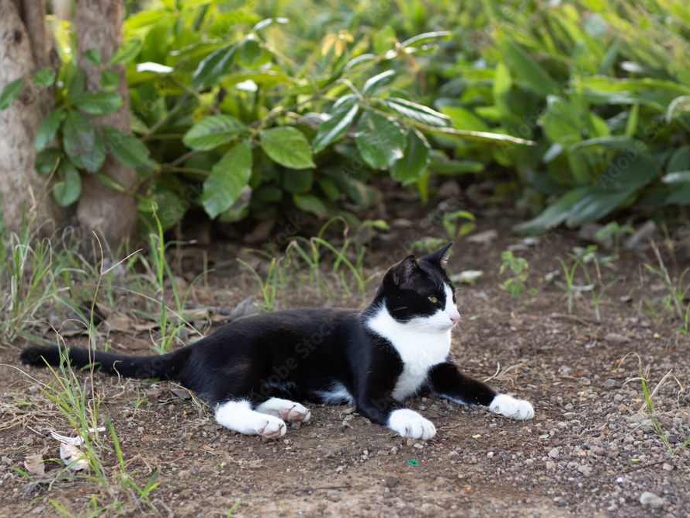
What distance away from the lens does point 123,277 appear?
3014mm

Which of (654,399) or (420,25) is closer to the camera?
(654,399)

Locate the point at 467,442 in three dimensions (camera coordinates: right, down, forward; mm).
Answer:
(377, 564, 2002)

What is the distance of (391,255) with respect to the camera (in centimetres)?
386

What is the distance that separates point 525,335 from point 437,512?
4.60ft

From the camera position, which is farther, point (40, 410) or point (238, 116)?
point (238, 116)

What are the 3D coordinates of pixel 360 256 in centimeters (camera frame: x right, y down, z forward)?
(8, -1, 346)

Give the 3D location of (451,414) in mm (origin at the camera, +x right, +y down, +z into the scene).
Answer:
(364, 532, 2225)

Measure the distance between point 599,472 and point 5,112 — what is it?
2919 mm

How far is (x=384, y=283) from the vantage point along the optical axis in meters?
2.26

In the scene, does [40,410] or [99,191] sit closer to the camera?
[40,410]

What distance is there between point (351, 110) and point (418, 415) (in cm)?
139

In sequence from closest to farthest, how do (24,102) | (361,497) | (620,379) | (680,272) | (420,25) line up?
(361,497) < (620,379) < (24,102) < (680,272) < (420,25)

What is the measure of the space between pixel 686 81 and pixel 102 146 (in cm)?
303

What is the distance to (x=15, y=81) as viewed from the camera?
9.33ft

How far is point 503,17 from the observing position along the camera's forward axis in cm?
483

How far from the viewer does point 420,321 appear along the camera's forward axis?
2227mm

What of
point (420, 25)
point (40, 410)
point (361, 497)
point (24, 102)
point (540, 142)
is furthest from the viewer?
point (420, 25)

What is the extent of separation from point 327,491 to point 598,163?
2.91 meters

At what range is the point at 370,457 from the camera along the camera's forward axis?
6.24 feet

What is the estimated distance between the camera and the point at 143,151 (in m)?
3.08

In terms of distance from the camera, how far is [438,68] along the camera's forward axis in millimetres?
5020

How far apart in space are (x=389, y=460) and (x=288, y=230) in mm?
2265
